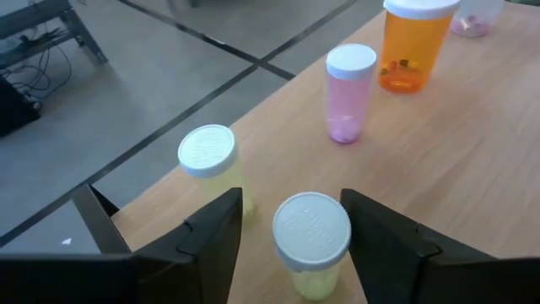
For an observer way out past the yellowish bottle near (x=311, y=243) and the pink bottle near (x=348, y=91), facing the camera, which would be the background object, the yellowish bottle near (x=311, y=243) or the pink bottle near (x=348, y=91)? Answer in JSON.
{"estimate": "the yellowish bottle"}
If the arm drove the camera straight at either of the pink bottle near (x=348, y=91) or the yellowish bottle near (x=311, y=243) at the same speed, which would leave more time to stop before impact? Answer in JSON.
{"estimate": "the pink bottle"}
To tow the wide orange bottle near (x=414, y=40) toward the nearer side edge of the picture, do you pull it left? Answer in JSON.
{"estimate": "no"}
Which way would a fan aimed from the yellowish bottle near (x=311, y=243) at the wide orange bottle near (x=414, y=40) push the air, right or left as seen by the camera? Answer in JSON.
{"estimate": "right"}
